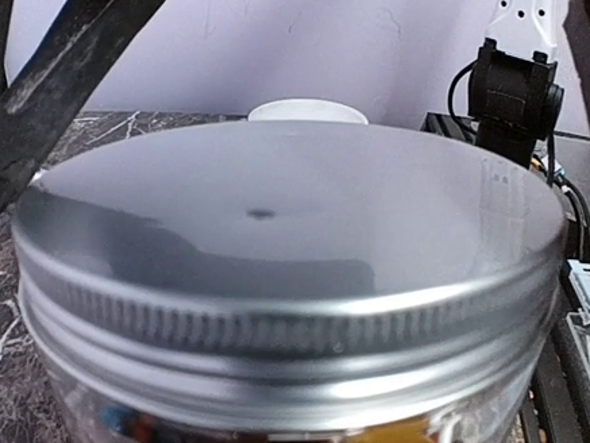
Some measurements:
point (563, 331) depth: 28.6 cm.
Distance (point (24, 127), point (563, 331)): 33.6 cm.
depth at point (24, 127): 6.2 cm.
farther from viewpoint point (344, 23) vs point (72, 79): Point (344, 23).
